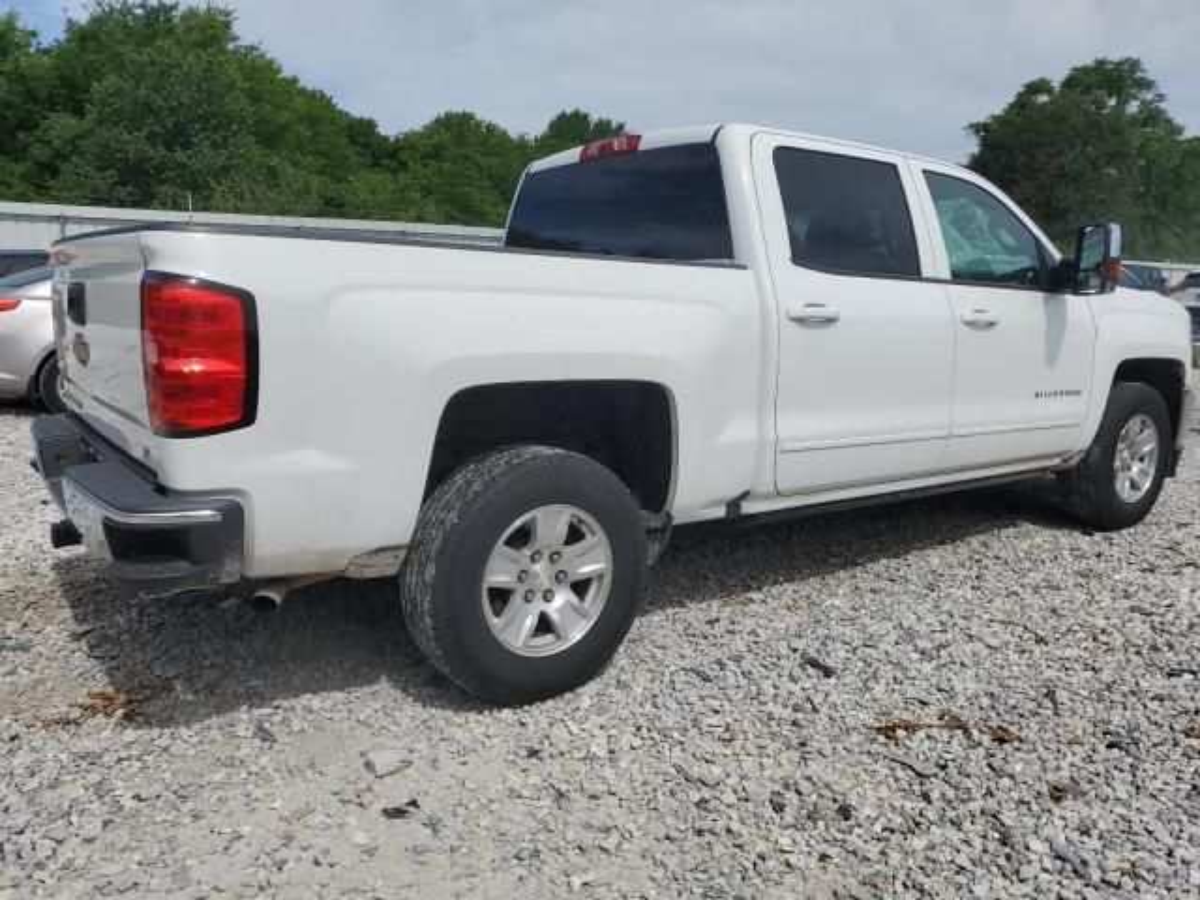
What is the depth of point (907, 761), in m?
2.86
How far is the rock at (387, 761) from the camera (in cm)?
278.5
